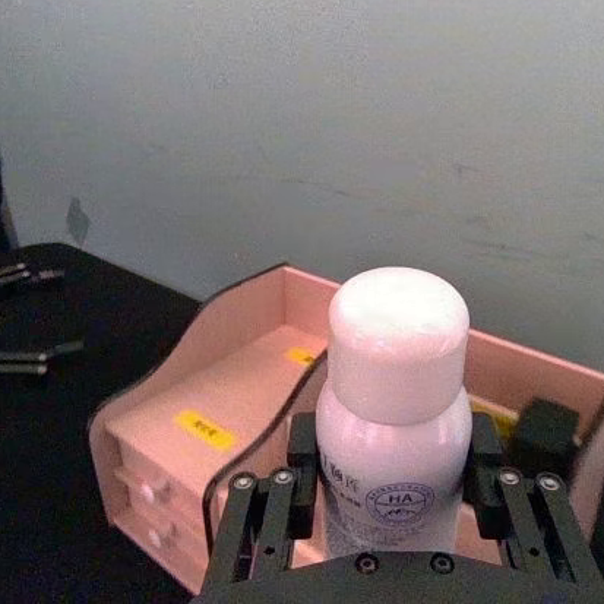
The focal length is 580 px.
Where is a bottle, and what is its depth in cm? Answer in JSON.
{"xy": [392, 405], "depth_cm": 12.7}
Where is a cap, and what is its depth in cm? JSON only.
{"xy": [399, 319], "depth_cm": 12.5}
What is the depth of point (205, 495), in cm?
31.3
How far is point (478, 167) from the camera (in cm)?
45.3
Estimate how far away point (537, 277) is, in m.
0.453
